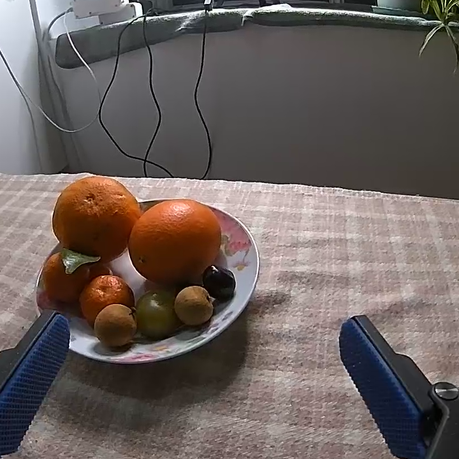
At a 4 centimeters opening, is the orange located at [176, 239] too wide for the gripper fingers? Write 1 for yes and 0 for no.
1

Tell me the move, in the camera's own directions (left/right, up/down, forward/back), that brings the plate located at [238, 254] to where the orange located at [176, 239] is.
left 4.6 centimeters; up 1.3 centimeters; back 3.0 centimeters

